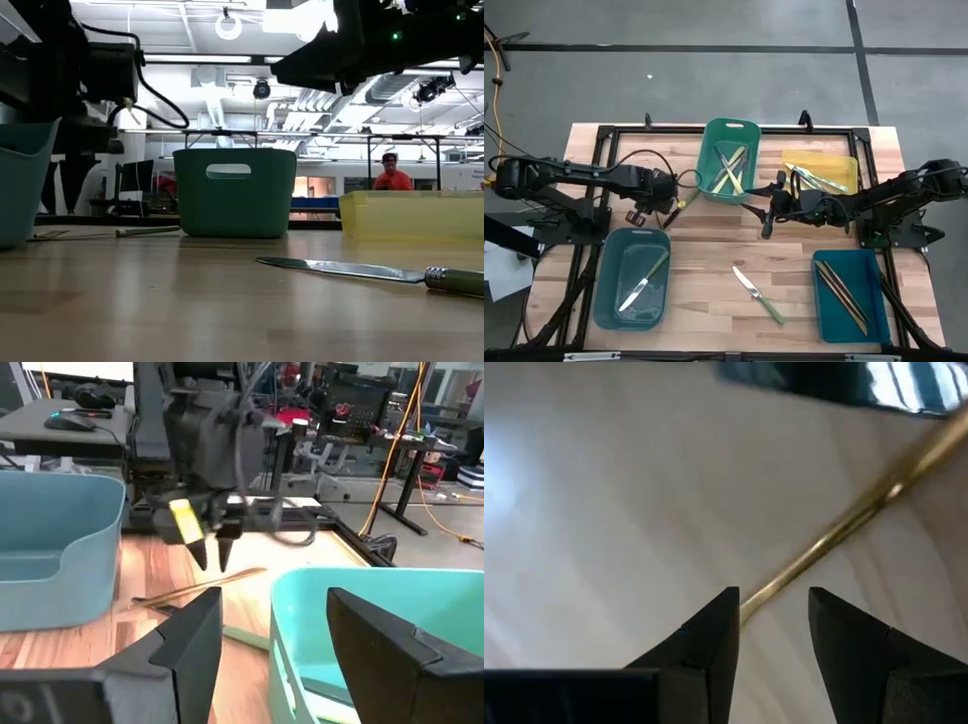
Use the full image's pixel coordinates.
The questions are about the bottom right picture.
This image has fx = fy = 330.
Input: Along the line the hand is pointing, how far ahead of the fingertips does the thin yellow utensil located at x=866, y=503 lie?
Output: 0.6in.
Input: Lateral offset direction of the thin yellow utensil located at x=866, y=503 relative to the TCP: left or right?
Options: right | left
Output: right
